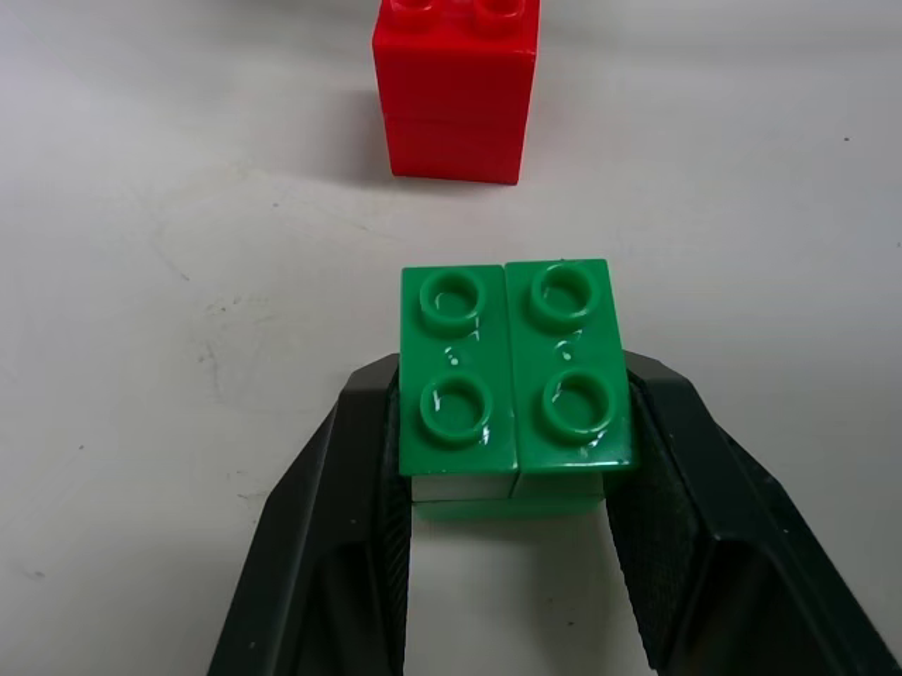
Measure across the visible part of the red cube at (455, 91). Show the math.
Physical size ≈ 3.0 cm
Edge pixels: (379, 91), (530, 91)
Apparent size = 530 − 379 = 151 px
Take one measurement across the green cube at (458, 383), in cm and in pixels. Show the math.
Physical size ≈ 1.6 cm
Edge pixels: (399, 385), (510, 382)
Apparent size = √((510 − 399)² + (385 − 382)²) = 111 px
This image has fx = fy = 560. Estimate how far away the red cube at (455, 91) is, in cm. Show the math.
Distance from the camera = focal length × physical size ÷ apparent size = 560 × 3.0 ÷ 151 = 11.1 cm
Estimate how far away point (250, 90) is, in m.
0.15
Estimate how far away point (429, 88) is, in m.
0.11
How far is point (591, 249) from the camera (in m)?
0.12
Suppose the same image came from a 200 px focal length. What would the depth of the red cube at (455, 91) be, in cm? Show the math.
Distance from the camera = focal length × physical size ÷ apparent size = 200 × 3.0 ÷ 151 = 4.0 cm
